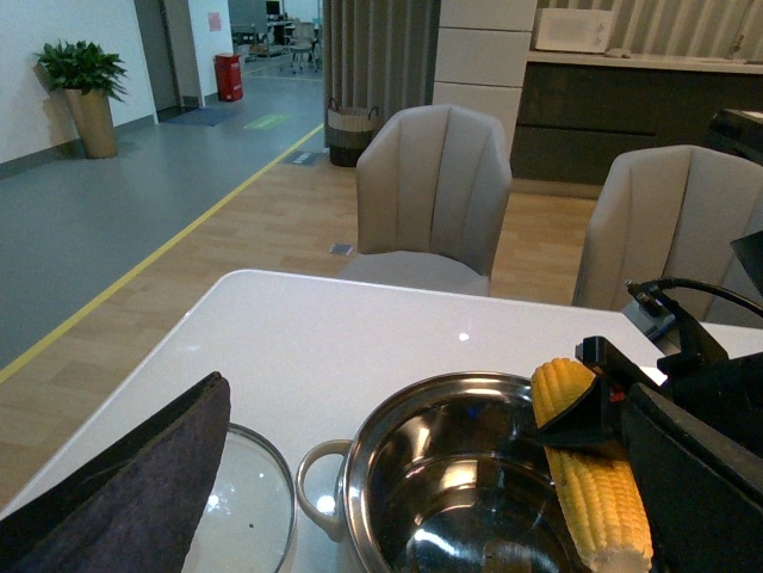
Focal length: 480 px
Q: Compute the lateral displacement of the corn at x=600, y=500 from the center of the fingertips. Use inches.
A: Probably 4.6 in to the right.
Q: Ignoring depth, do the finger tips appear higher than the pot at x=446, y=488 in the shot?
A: Yes.
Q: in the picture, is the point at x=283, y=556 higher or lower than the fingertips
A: The point at x=283, y=556 is lower in the picture.
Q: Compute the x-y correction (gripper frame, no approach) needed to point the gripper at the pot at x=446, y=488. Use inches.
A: Shift 2.0 in to the right and 11.6 in down.
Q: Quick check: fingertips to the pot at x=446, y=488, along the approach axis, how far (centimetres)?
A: Looks like 20.4 cm.
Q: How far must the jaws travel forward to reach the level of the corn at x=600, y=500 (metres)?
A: The corn at x=600, y=500 is 0.098 m ahead.
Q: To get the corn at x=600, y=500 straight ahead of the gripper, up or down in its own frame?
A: Move the gripper down.
